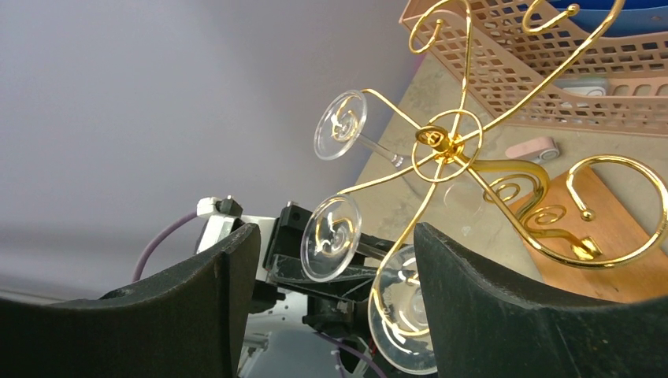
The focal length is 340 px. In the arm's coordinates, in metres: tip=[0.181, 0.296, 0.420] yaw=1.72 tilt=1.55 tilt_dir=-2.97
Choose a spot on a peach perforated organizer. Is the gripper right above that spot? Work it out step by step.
Peach perforated organizer: pixel (502, 87)
Where the gripper would land: (612, 358)
Error right in the image ≈ 0.036 m, after correcting for the viewing angle (in raw pixels, the point is left of the landing spot)
Error up in the image ≈ 0.330 m
Image right, in the arm's axes = (cos(yaw), sin(yaw)) = (cos(1.72), sin(1.72)) = (-0.149, 0.989)
Image up, in the arm's axes = (-sin(yaw), cos(yaw)) = (-0.989, -0.149)
Move = error right · image right + error up · image up = 0.036 · (-0.149, 0.989) + 0.330 · (-0.989, -0.149) = (-0.332, -0.014) m
Goal = tip + move = (0.181, 0.296) + (-0.332, -0.014) = (-0.151, 0.282) m
Length of the move = √((-0.332)² + (-0.014)²) = 0.332 m
Lined up (within 0.02 m)? 0.332 ≥ 0.02, so no
